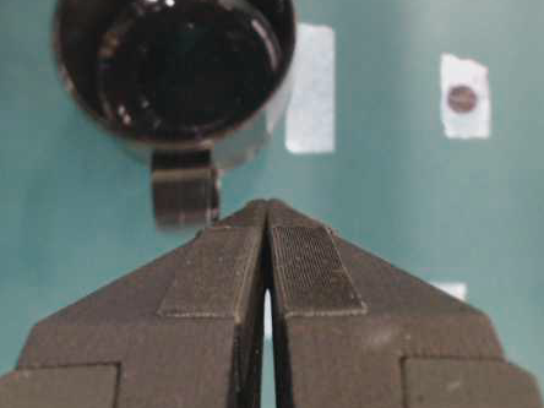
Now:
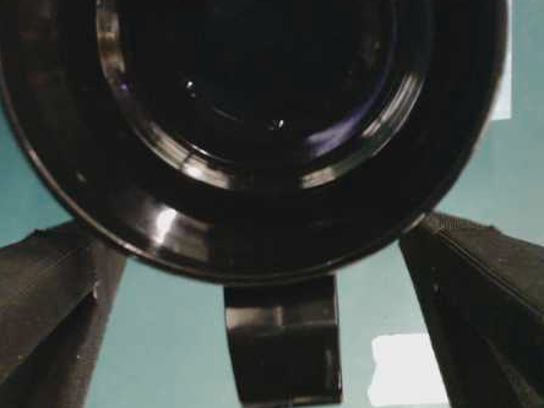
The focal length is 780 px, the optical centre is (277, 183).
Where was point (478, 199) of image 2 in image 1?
[314, 199]
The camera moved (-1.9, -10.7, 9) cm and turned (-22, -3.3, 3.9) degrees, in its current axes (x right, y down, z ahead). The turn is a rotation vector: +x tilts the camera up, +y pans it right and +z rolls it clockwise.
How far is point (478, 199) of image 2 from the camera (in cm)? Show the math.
In image 1: (314, 199)
Lens distortion: small
Corrected for the turn = (314, 199) rotated by (22, 3.3, -3.9) degrees = (354, -119)
Parallax in y = -119 - 199 = -318 px
Pixels from centre = -119 - 183 = -302 px
Depth = (focal length * move down - pixels from centre * move ahead) / parallax = (780 * (-10.7) - (-302) * 9) / (-318) = (-8346 - (-2718)) / (-318) = -5628 / (-318) = 17.7 cm
